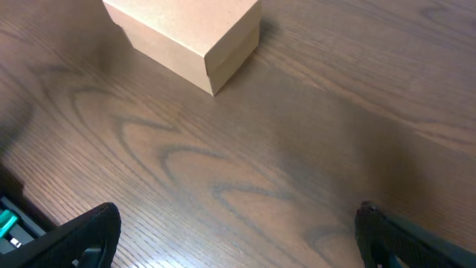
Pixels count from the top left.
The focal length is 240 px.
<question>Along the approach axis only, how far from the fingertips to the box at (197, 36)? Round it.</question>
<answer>approx. 27 centimetres</answer>
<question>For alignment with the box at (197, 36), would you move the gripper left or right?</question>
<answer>left</answer>
